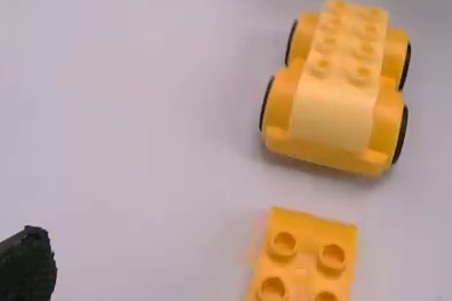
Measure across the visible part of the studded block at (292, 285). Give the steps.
Real size: about 3.1 cm
Opposite edges: (251, 281), (349, 291)
Size in pixels = sqrt((349 - 251)^2 + (291 - 281)^2) = 99 px
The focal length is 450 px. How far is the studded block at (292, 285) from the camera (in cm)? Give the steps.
Depth = focal length * real size / size in pixels = 450 * 3.1 / 99 = 14.1 cm
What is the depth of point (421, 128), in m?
0.220
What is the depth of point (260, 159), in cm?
20.1
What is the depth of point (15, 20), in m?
0.268
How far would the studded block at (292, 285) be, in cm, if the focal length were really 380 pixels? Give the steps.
Depth = focal length * real size / size in pixels = 380 * 3.1 / 99 = 11.9 cm
